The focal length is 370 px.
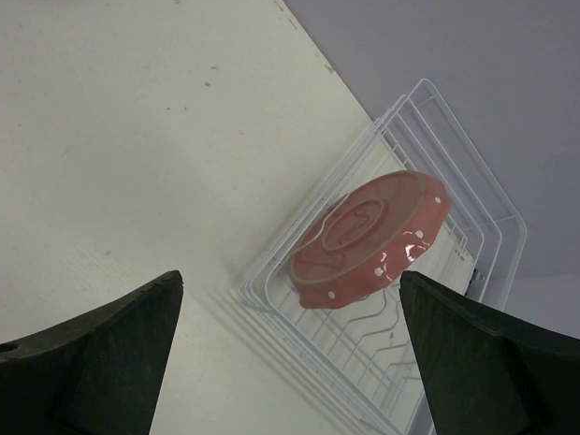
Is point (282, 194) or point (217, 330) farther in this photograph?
point (282, 194)

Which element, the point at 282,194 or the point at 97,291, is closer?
the point at 97,291

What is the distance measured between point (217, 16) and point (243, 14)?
42mm

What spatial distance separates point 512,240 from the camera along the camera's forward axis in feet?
2.04

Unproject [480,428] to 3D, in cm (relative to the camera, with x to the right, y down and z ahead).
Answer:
(4.6, 5.1, 8.6)

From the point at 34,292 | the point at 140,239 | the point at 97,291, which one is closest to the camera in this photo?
the point at 34,292

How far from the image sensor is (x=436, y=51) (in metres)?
0.49

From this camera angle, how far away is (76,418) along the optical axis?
77 millimetres

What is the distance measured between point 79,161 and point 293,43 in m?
0.34

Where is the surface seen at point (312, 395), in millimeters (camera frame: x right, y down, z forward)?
(28, 216, 441)

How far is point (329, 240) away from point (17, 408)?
1.124 ft

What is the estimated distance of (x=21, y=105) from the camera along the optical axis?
339 millimetres

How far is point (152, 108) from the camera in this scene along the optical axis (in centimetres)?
40.6

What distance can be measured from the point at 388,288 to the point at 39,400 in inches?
20.49

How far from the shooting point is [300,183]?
497 mm

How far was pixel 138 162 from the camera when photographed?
387 mm

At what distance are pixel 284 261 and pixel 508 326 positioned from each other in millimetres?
377

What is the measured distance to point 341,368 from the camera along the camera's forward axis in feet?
1.55

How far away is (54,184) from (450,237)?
0.60m

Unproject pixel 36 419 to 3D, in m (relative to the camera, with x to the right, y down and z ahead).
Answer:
(-0.046, 0.036, 0.066)

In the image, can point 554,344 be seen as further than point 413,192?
No

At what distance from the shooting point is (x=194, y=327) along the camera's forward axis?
0.38 metres

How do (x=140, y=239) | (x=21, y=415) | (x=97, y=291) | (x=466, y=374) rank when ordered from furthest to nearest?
(x=140, y=239), (x=97, y=291), (x=466, y=374), (x=21, y=415)
